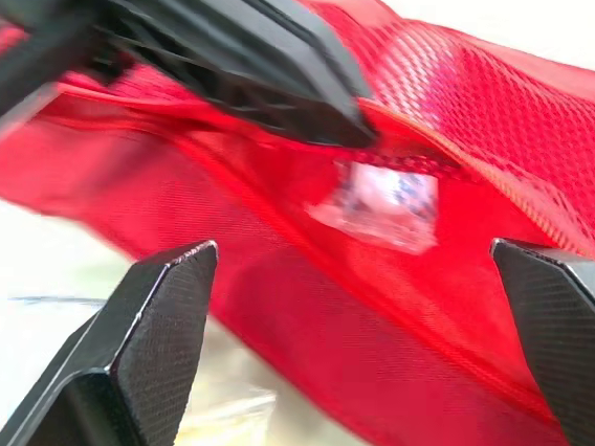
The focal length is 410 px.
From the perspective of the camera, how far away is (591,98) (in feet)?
0.483

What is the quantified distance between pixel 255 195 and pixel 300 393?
0.220 feet

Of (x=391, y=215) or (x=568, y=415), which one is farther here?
(x=391, y=215)

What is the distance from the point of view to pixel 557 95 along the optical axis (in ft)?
0.468

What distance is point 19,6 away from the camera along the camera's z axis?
0.321 ft

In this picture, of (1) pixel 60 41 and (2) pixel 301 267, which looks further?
(2) pixel 301 267

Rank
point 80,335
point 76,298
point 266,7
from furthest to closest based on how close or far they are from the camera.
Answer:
1. point 76,298
2. point 266,7
3. point 80,335

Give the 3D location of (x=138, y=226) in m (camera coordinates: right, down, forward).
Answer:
(-0.056, 0.001, 0.146)

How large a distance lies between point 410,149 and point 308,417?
0.080 m

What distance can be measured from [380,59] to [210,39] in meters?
0.069

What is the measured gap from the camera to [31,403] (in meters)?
0.054

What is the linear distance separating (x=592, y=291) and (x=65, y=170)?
0.173 meters

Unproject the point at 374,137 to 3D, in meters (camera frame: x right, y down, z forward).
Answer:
(0.020, -0.023, 0.108)

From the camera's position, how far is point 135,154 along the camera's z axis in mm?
160

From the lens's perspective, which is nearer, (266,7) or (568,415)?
(568,415)

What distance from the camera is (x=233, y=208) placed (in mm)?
144

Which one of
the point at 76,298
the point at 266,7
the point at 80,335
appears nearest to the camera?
the point at 80,335

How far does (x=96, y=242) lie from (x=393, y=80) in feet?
0.383

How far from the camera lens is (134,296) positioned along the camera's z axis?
2.72 inches

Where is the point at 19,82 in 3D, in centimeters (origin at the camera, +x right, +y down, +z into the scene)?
(-6.6, -3.3, 9.8)

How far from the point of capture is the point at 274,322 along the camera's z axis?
125 mm

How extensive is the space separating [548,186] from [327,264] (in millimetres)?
75

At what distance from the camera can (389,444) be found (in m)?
0.109
